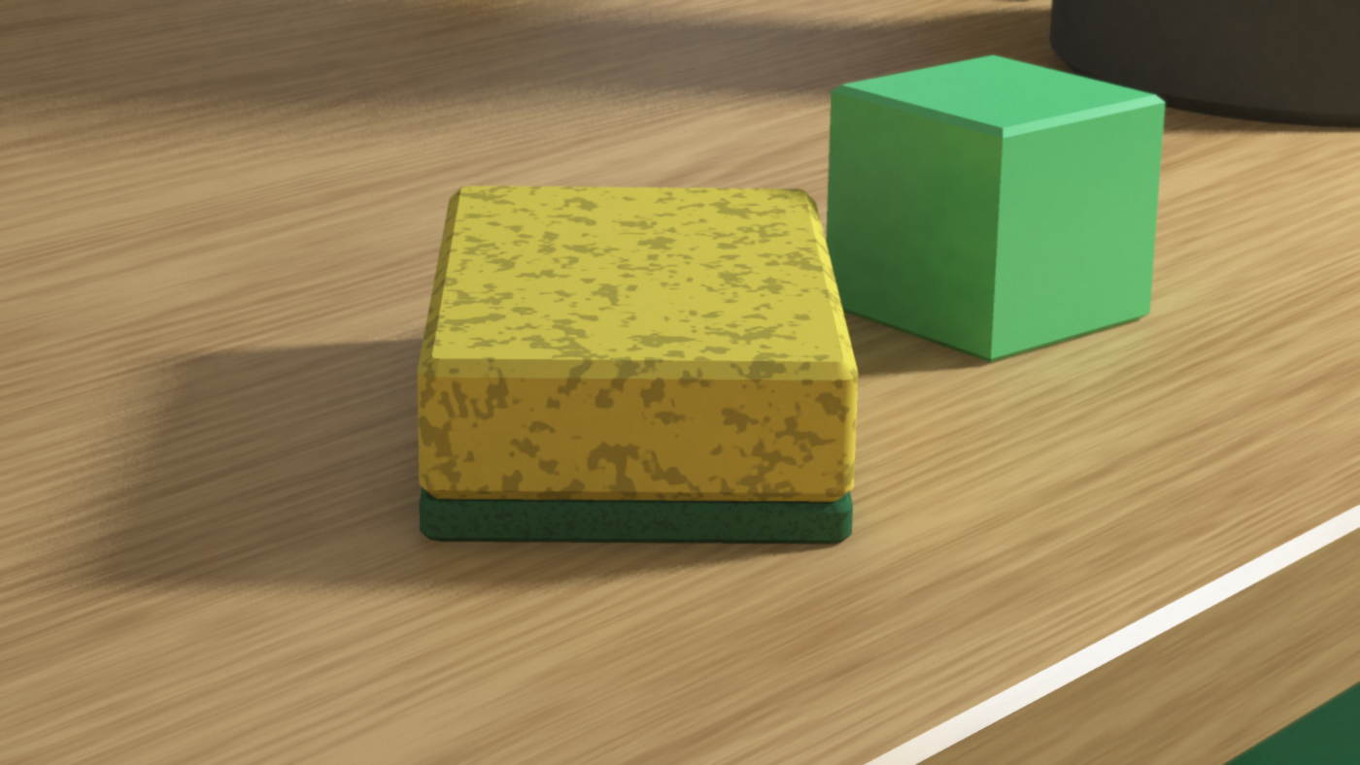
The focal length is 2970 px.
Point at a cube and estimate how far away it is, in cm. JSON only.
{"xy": [993, 204], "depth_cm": 48.0}
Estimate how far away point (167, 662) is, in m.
0.373
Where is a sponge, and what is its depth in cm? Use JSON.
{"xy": [635, 370], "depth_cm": 40.4}
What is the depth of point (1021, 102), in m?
0.493
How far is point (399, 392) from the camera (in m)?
0.471
